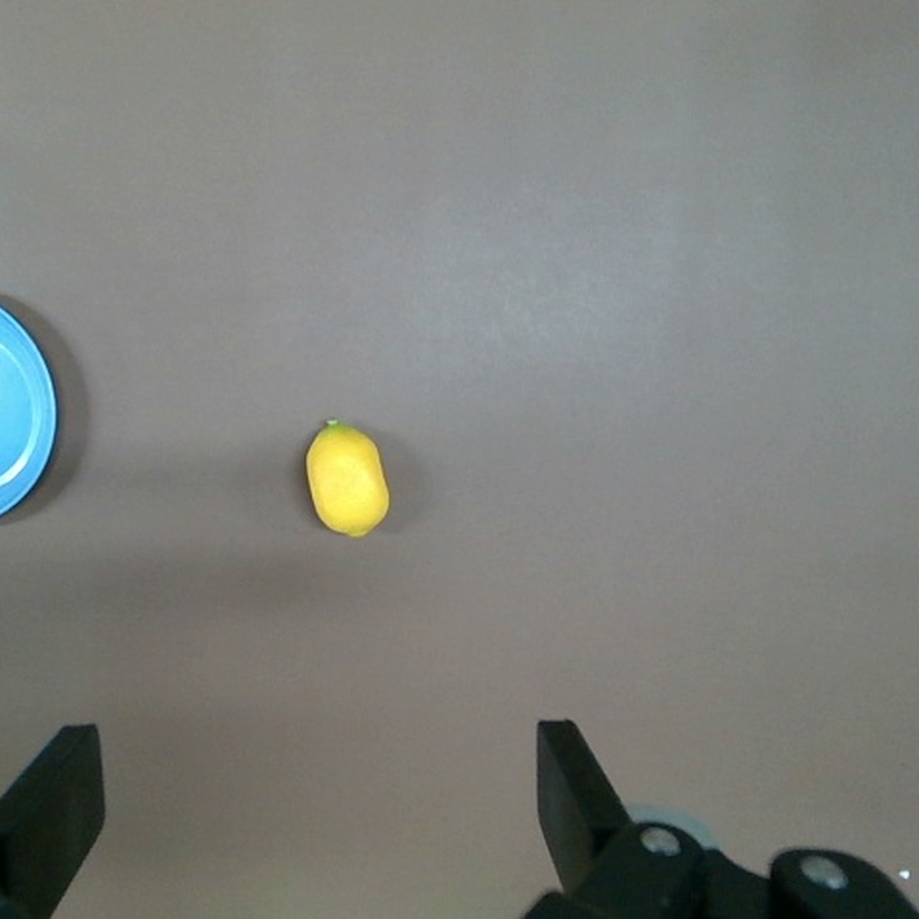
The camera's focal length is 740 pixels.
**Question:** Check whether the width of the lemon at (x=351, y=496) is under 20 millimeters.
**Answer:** No.

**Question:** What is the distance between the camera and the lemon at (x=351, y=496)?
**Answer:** Maybe 54.9 centimeters.

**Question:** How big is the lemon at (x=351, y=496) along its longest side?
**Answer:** It's 9.2 centimeters long.

